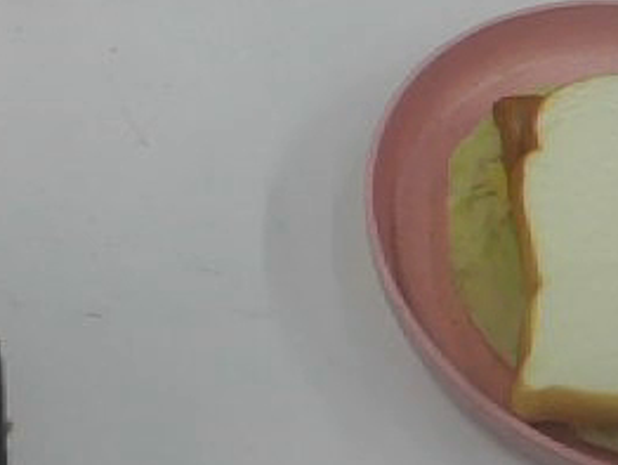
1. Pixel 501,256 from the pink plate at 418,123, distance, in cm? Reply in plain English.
Straight line: 6.7cm.
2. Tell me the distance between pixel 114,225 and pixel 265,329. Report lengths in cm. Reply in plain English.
Looks like 7.1cm.
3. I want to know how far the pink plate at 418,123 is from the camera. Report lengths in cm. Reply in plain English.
Around 43.0cm.
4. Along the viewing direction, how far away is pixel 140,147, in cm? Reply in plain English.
The camera is 45.2cm from pixel 140,147.
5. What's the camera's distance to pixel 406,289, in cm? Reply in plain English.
That's 39.3cm.
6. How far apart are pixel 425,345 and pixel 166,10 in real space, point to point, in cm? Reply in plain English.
It comes to 21.3cm.
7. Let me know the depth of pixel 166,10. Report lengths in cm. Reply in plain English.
I'd say 50.1cm.
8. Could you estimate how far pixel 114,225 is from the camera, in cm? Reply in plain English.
It's about 42.9cm away.
